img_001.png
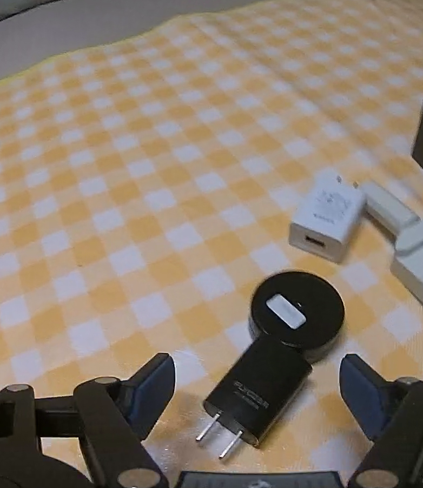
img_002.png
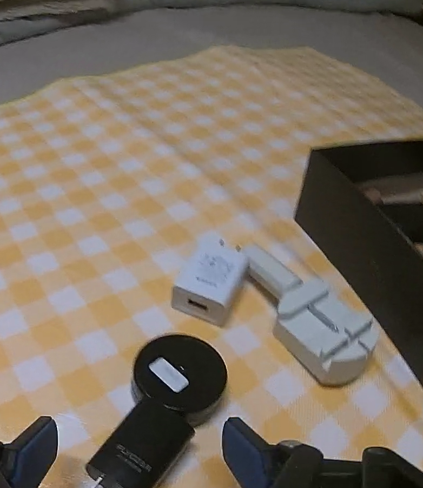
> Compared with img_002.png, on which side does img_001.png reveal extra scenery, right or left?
left
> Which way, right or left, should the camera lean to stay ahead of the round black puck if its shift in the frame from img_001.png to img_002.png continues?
left
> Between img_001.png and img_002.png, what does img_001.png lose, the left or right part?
right
